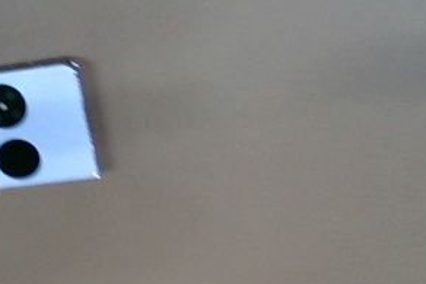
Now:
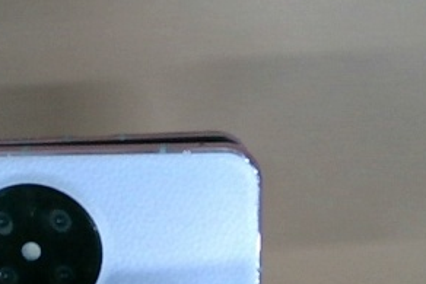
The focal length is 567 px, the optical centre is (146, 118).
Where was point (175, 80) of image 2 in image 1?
out of view
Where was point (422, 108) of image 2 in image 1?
out of view
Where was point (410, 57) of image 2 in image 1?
out of view
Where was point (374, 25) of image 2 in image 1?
out of view
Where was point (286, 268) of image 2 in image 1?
out of view
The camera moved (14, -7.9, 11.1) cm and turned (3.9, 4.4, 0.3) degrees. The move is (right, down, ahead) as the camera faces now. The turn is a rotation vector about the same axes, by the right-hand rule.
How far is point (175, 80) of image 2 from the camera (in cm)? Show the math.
In image 1: out of view, so can't triangulate
Estimated depth ≈ 22.9 cm
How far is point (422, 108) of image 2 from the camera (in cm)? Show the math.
In image 1: out of view, so can't triangulate
Estimated depth ≈ 23.4 cm
